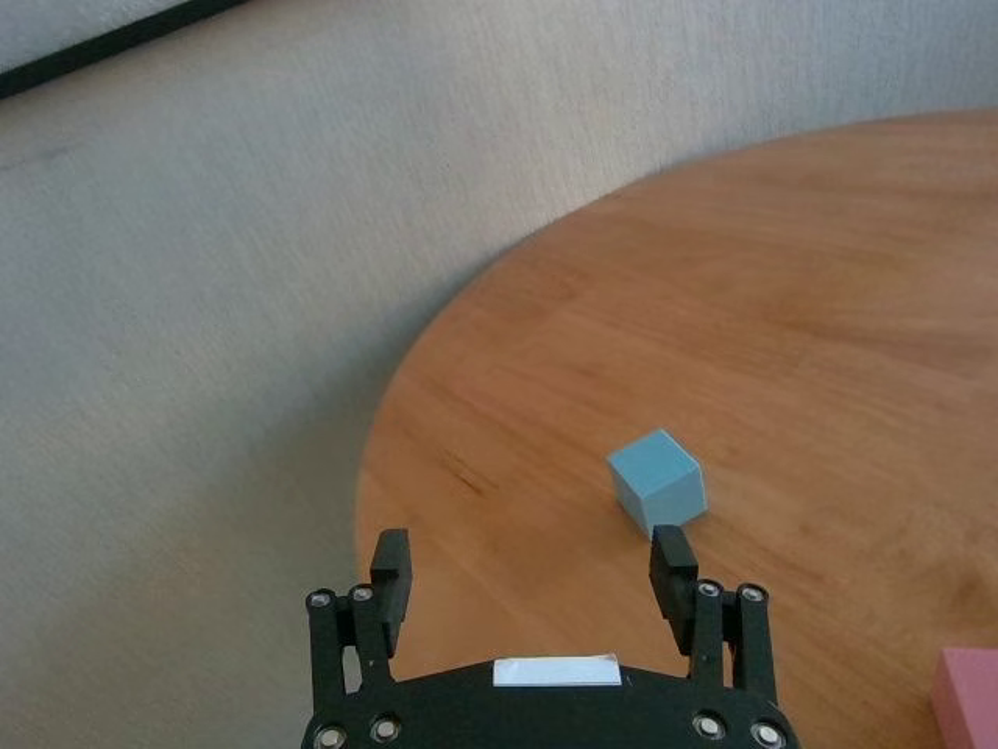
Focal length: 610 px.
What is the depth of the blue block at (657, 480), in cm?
27.0
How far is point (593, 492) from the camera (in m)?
0.305
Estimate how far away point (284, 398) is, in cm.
54.3
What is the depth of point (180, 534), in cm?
56.5
